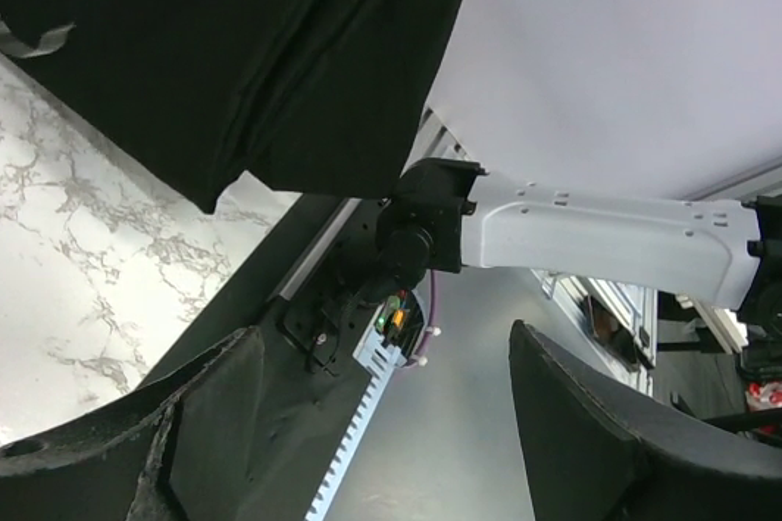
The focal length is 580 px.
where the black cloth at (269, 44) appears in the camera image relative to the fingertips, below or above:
Above
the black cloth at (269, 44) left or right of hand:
Left
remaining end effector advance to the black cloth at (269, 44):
20.0 centimeters
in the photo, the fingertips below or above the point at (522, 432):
Above
